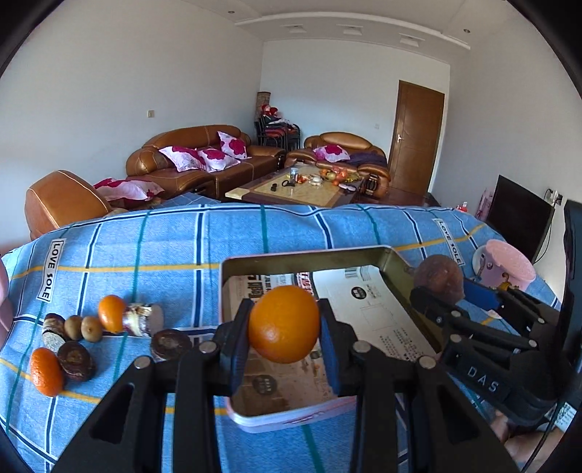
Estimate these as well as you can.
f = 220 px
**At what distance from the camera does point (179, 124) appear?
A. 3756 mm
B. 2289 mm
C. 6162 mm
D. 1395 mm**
B. 2289 mm

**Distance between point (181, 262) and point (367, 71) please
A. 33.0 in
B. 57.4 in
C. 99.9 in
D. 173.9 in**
D. 173.9 in

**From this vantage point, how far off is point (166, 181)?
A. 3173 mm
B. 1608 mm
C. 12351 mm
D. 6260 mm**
B. 1608 mm

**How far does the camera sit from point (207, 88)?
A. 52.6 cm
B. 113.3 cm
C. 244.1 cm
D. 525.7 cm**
C. 244.1 cm

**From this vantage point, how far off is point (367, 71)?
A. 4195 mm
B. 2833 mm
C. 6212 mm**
B. 2833 mm

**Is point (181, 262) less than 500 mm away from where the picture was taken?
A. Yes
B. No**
A. Yes

